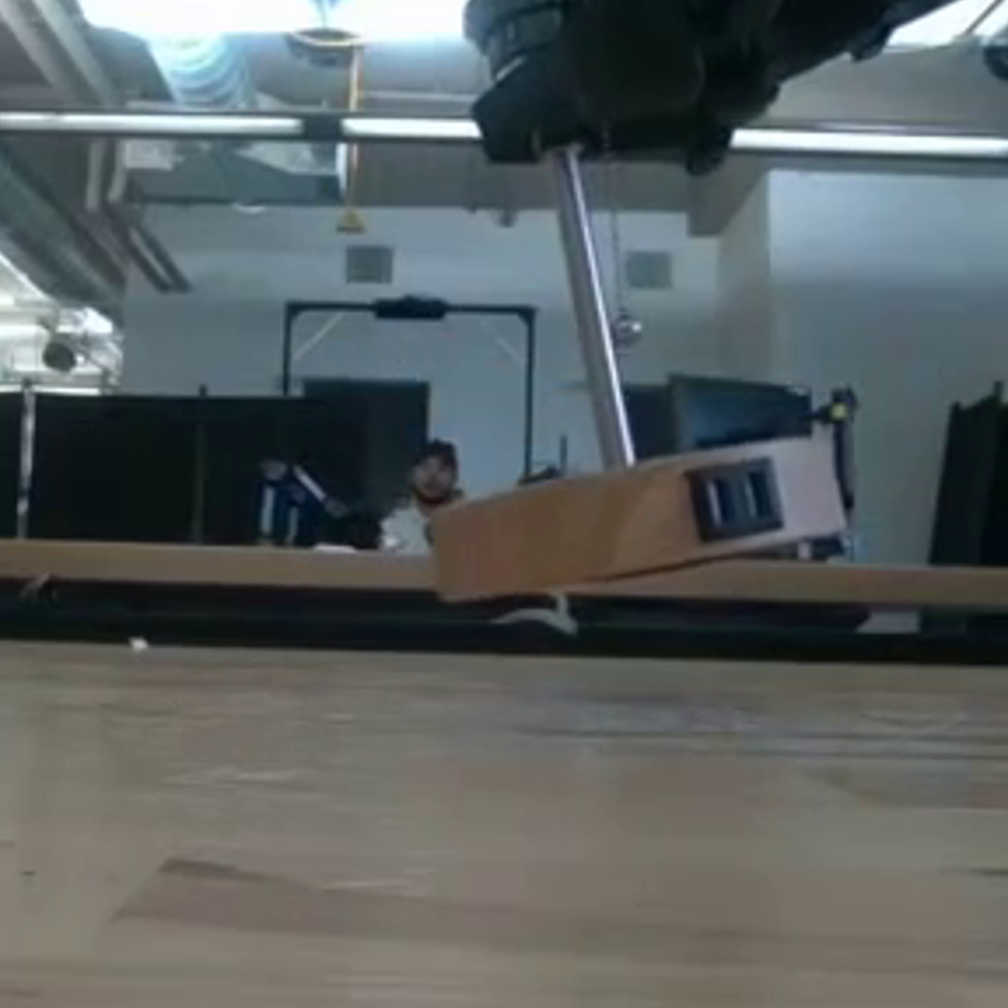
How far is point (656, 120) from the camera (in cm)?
43.5
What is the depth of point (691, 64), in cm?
36.3
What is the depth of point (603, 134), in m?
0.436
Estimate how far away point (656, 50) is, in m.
0.384
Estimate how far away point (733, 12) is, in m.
0.323
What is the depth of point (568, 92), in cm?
39.2
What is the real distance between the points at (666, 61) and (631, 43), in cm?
1.7
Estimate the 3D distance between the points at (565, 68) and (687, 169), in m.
0.104
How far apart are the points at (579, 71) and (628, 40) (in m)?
0.019
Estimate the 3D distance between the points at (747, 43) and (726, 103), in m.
0.121
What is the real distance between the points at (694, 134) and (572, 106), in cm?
12.8
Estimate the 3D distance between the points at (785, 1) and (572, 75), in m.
0.083
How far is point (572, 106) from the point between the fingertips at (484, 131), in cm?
4.3
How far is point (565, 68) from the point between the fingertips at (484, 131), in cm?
4.3
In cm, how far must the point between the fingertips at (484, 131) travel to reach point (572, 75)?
4.4
